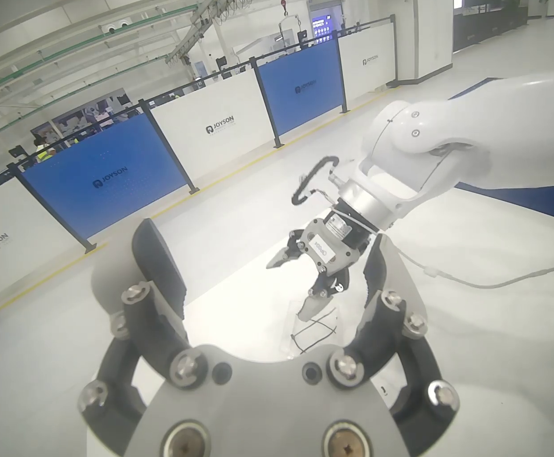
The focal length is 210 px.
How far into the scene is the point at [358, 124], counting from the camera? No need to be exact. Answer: Around 3.0 m.
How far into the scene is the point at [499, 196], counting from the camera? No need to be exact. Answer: Around 0.5 m.
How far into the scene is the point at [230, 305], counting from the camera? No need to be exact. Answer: Around 0.5 m.
